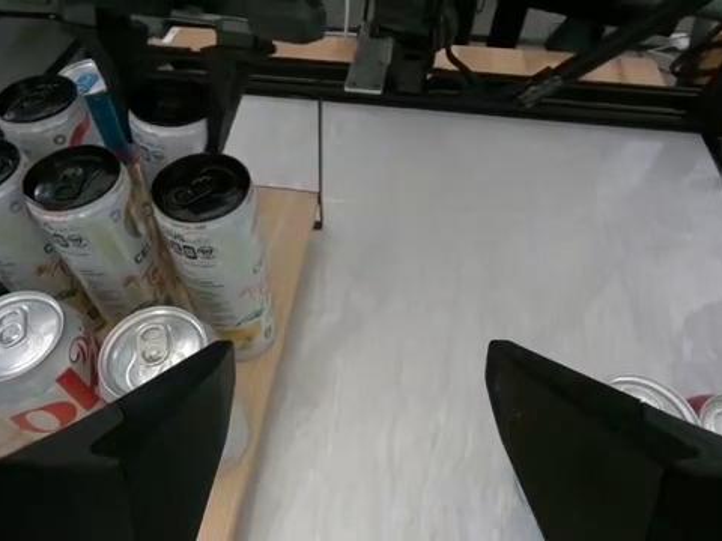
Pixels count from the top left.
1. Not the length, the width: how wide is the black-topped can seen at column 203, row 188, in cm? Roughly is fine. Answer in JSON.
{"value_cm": 5}
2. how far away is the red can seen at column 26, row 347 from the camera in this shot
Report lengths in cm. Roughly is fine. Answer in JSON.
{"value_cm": 24}
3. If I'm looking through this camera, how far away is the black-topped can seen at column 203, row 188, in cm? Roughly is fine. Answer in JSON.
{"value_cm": 26}
